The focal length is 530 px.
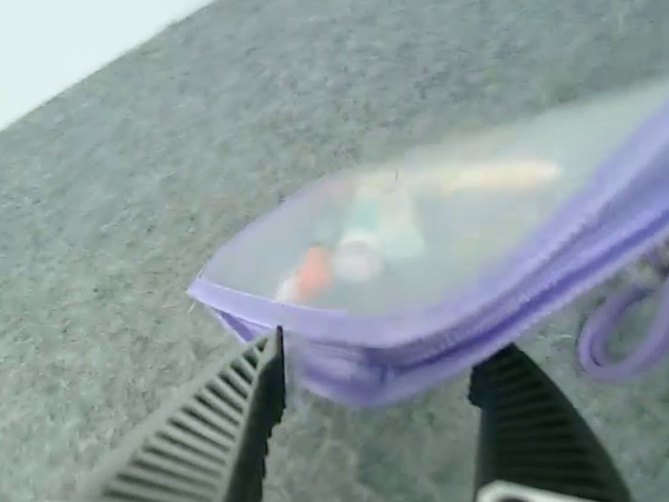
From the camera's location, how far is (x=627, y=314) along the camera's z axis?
10.28 inches

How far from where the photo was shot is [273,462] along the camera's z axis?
247 millimetres

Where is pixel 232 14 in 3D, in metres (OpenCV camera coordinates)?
(-0.090, -0.209, 0.474)

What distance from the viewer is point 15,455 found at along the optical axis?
10.62 inches

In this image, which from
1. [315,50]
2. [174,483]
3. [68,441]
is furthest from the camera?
[315,50]

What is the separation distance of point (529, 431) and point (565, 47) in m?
0.36

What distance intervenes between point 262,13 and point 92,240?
0.828 ft

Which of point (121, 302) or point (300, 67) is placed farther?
point (300, 67)

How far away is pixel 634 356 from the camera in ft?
0.82

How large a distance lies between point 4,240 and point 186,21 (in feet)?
0.82

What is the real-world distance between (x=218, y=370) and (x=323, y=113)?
0.30 meters

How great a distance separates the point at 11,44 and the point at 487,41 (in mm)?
362

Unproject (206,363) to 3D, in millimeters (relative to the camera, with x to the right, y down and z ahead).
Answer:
(-68, 60, 282)

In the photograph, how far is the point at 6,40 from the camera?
1.333ft

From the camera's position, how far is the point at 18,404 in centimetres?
28.7

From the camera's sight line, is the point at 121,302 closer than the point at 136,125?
Yes

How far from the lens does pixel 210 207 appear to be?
1.137 ft

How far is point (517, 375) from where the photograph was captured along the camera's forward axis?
0.356ft

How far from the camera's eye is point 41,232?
35.9cm

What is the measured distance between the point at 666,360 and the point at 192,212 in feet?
0.90

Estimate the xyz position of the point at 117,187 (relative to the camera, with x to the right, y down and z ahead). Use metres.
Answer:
(-0.152, -0.044, 0.372)

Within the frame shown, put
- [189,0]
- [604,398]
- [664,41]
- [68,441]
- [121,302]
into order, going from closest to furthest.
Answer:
[604,398] < [68,441] < [121,302] < [664,41] < [189,0]

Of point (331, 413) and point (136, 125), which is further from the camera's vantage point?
point (136, 125)
